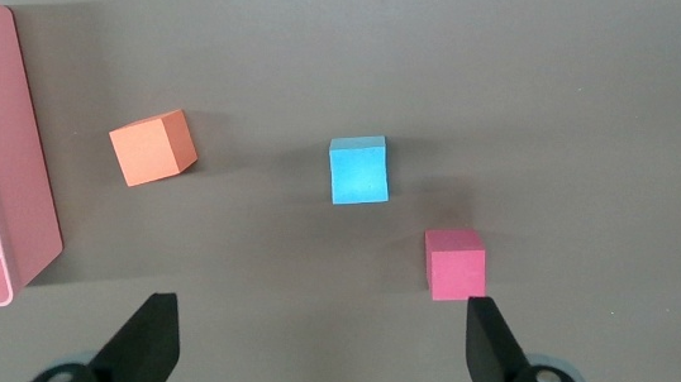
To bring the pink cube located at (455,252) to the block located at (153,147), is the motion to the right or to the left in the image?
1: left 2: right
1
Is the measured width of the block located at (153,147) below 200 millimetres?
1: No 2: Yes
2
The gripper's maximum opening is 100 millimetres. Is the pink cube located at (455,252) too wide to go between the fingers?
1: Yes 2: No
2
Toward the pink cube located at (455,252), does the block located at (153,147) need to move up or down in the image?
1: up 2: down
2
